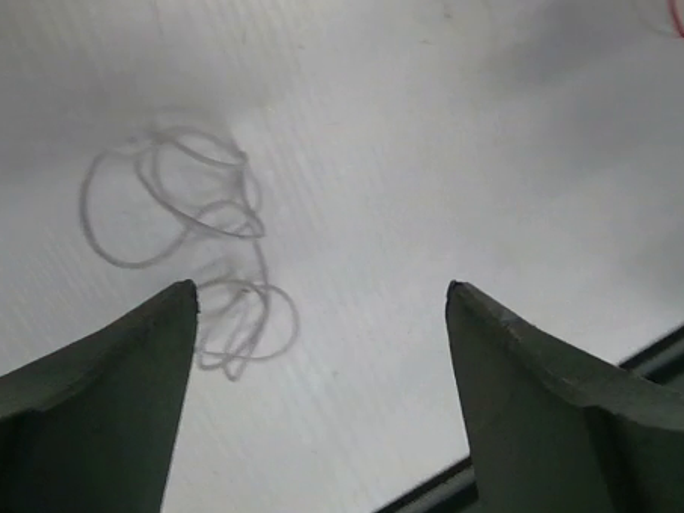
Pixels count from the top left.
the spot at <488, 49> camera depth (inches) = 9.1
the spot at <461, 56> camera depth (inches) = 8.9
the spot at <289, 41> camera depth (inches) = 7.8
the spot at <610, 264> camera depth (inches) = 12.4
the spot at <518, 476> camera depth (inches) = 3.9
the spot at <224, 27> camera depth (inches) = 7.4
